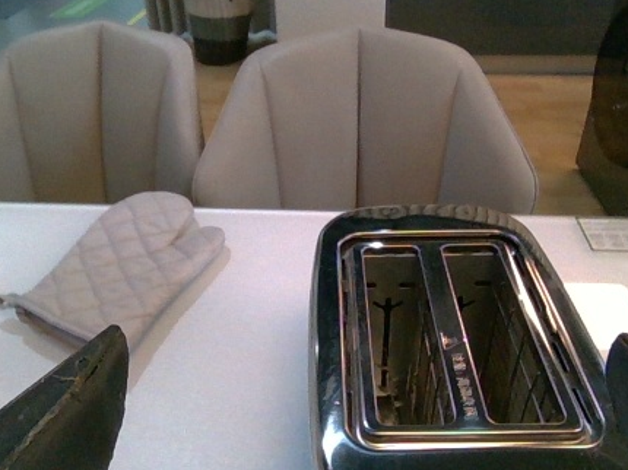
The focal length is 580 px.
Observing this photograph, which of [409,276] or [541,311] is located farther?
[409,276]

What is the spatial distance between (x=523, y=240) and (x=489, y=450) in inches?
6.82

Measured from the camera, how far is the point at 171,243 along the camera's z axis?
2.263 ft

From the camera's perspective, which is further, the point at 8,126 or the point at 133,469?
the point at 8,126

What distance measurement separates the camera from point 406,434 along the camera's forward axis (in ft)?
0.892

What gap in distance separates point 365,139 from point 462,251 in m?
0.538

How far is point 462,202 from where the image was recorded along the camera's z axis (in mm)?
894

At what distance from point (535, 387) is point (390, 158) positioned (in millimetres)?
623

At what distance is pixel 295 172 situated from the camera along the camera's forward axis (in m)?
0.907

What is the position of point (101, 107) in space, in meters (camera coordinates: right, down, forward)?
(-0.360, -0.217, 0.982)

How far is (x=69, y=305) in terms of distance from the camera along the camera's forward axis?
576mm

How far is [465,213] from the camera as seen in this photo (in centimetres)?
41.9

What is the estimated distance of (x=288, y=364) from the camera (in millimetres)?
563

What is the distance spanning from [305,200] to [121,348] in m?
0.827

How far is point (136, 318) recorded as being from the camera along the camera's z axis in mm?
570

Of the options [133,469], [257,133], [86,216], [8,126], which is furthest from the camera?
[8,126]

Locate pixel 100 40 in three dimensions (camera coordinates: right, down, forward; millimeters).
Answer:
(-358, -327, 965)

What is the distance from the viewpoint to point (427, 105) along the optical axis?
0.887m

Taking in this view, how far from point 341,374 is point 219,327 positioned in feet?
1.063

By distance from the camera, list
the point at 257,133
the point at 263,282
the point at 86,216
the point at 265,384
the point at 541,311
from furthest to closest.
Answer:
the point at 257,133 → the point at 86,216 → the point at 263,282 → the point at 265,384 → the point at 541,311

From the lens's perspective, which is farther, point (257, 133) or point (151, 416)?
point (257, 133)

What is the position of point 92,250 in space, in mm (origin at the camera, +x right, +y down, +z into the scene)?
(-251, 17, 661)

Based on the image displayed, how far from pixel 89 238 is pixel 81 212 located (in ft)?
0.441
